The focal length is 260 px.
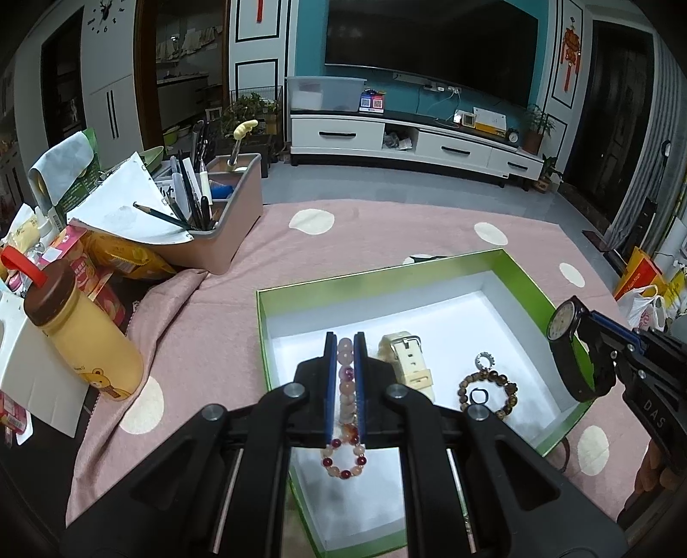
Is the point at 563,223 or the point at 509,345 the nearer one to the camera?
the point at 509,345

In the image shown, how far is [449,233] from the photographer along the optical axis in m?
0.418

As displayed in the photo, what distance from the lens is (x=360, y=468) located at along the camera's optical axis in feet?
0.540

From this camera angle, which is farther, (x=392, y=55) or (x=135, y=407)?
(x=392, y=55)

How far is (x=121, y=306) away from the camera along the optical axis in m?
0.242

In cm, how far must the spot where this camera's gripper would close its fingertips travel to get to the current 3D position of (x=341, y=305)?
11.6

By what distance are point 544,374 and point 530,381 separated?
0.069ft

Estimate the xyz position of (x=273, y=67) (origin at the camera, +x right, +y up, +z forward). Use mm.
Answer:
(-494, 1439, 1398)

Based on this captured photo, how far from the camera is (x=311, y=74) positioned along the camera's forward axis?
1477 mm

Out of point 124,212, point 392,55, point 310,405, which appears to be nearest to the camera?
point 310,405

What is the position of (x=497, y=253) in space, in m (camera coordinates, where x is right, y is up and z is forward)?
(0.180, 0.022, 0.273)

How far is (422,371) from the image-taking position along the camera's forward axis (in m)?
0.177

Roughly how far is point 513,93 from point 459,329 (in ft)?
7.449

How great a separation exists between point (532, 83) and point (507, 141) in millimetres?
692

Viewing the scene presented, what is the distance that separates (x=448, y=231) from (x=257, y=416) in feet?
1.398

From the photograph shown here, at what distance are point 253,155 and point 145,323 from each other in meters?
0.284

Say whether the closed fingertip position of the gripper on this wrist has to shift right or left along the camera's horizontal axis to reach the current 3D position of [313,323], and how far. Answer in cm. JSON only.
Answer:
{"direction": "left", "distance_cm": 2.9}

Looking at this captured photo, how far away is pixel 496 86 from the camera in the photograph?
1418 millimetres

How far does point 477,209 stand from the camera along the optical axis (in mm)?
1464

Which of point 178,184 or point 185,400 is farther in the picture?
point 178,184

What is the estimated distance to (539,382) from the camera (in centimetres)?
21.8

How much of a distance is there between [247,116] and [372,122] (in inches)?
32.59

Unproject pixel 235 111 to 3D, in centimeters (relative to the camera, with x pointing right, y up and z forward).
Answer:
(-72.2, 106.9, 141.4)

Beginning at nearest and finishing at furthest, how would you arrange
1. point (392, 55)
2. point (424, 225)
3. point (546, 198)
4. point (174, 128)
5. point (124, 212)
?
point (124, 212)
point (424, 225)
point (392, 55)
point (546, 198)
point (174, 128)

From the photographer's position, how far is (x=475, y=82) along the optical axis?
1422mm

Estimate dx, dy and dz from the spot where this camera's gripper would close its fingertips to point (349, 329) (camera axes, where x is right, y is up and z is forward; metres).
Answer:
(0.006, -0.024, 0.136)

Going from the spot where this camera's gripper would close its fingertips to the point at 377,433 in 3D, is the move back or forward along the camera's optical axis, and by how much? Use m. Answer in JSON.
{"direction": "back", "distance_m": 0.068}
